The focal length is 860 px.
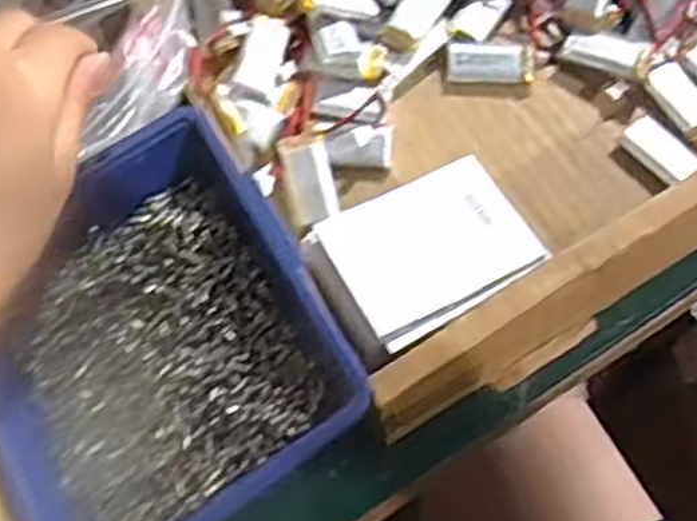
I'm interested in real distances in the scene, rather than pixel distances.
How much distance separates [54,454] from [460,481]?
1.093 ft

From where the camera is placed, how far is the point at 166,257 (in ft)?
1.145

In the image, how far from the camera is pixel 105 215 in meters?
0.350

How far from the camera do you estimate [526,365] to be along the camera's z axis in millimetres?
358

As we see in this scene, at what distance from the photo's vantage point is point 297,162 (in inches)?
15.01

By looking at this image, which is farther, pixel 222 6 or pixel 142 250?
pixel 222 6

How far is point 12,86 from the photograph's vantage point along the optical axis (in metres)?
0.261

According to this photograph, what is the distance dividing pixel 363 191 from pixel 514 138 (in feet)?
0.251

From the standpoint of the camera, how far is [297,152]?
1.253 feet

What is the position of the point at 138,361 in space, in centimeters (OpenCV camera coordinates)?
(-8.0, 3.7, 34.1)

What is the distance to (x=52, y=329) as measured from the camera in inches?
13.47

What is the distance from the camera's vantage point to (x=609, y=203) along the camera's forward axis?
0.378 metres

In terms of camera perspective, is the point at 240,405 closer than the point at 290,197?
Yes

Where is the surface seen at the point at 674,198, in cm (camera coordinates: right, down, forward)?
(12.4, -2.4, 32.2)

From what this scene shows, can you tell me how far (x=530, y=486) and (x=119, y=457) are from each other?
319mm

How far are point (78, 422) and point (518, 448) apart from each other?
32.5 centimetres

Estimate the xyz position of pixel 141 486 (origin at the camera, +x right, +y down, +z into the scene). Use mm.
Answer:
(-73, 79, 325)

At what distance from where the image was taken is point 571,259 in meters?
0.317

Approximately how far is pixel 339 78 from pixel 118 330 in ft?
0.505

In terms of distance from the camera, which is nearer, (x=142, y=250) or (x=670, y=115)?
(x=142, y=250)

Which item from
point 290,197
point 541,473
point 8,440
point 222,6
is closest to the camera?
point 8,440

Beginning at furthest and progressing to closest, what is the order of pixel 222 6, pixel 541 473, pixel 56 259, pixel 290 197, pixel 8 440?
pixel 541 473 > pixel 222 6 > pixel 290 197 > pixel 56 259 > pixel 8 440

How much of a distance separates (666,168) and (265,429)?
0.206m
